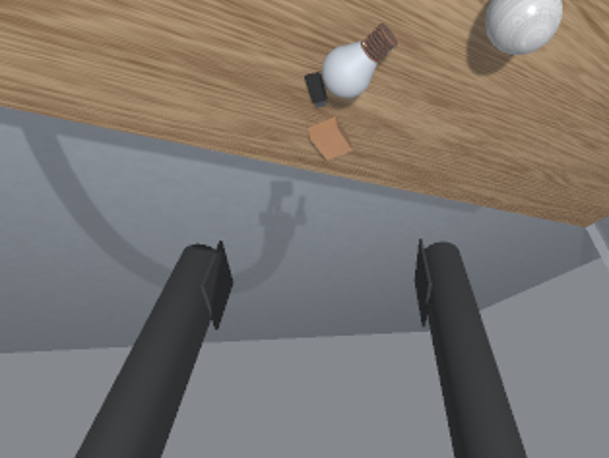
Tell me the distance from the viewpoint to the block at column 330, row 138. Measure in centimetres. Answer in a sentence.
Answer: The estimated depth of the block at column 330, row 138 from the camera is 48.4cm.
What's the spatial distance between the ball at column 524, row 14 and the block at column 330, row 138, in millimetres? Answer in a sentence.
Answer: Taking depth into account, the ball at column 524, row 14 and the block at column 330, row 138 are 248mm apart.
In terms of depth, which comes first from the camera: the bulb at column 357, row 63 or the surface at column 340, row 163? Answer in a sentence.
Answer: Between the bulb at column 357, row 63 and the surface at column 340, row 163, the one closer to the camera is the bulb at column 357, row 63.
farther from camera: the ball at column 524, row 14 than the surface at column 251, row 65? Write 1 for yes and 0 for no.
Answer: 0
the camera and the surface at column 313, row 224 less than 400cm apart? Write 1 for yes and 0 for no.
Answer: 1
